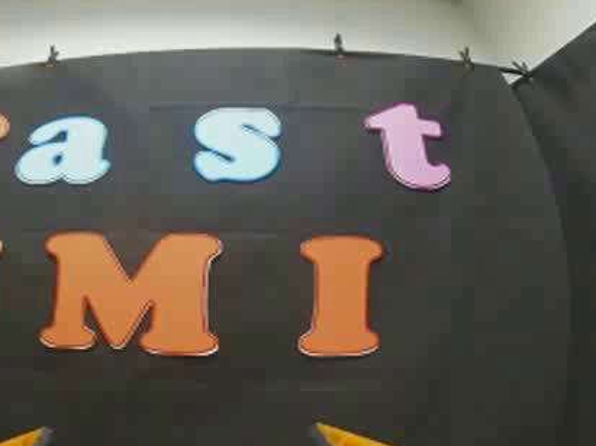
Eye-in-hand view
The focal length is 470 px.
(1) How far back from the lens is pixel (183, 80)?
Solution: Roughly 0.993 metres.
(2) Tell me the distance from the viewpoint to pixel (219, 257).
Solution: It's about 0.888 metres away.
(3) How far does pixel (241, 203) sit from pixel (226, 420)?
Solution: approx 0.480 metres
